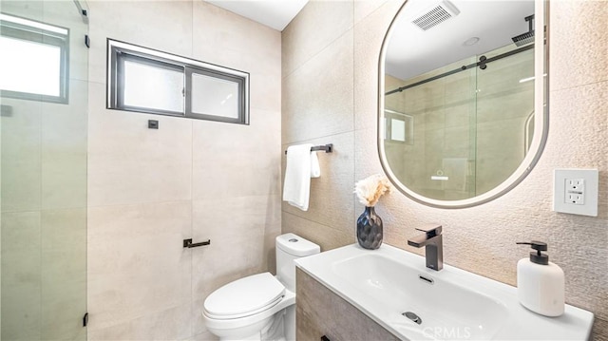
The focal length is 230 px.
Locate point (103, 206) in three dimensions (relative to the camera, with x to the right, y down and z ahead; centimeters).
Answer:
(-120, 22, 135)

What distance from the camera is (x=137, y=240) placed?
144cm

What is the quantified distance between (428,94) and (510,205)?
21.0 inches

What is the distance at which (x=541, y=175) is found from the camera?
0.67m

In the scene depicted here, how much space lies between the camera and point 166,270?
5.02 feet

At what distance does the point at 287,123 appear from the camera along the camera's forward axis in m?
1.89

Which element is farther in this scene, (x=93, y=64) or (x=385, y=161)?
(x=93, y=64)

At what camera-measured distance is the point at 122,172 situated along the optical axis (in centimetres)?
140

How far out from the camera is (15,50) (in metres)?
0.92

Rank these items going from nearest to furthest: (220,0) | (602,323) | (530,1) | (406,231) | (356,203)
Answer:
1. (602,323)
2. (530,1)
3. (406,231)
4. (356,203)
5. (220,0)

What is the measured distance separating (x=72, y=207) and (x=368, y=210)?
1586mm

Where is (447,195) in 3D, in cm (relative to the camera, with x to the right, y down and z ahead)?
(57, 10, 90)

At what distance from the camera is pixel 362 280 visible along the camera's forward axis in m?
0.95

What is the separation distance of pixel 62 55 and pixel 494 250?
2.11m

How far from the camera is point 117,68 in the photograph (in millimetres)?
1417

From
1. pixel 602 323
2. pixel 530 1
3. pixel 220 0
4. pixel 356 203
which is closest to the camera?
pixel 602 323

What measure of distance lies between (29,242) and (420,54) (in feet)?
6.51

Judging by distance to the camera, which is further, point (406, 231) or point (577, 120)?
point (406, 231)

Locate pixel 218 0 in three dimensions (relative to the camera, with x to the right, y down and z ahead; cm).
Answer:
(-62, -123, 164)

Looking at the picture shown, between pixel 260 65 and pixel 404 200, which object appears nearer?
pixel 404 200

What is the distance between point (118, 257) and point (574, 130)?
2.14 metres

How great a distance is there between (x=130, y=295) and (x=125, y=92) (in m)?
1.29

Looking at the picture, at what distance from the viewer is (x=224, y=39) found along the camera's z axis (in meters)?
1.74
